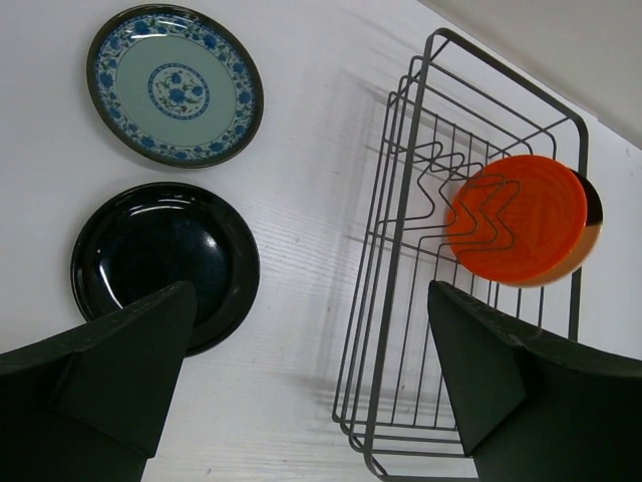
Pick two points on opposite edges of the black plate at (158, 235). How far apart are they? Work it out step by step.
Real size ≈ 15.0 cm
Opposite edges: (81, 233), (256, 291)
Apparent size = √((256 − 81)² + (291 − 233)²) = 184 px
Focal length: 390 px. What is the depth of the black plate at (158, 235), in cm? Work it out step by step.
Depth = focal length × real size / apparent size = 390 × 15.0 / 184 = 31.8 cm
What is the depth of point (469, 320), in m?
0.107
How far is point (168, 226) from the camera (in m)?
0.343
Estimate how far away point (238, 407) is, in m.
0.360
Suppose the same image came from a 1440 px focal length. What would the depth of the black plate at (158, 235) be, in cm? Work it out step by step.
Depth = focal length × real size / apparent size = 1440 × 15.0 / 184 = 117.4 cm
